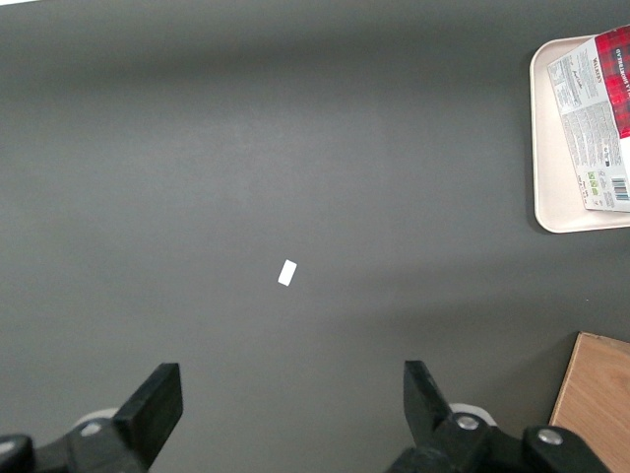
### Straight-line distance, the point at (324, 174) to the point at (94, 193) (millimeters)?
It's about 341 millimeters.

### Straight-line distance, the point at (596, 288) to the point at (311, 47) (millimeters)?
It's about 533 millimeters.

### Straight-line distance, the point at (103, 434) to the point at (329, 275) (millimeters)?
It's about 472 millimeters.

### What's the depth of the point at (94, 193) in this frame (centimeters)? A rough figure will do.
Roughly 56 centimeters from the viewpoint.

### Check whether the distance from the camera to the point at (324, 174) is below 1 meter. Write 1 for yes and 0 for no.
1

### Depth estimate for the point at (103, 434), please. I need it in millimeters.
It's 97 millimeters away.

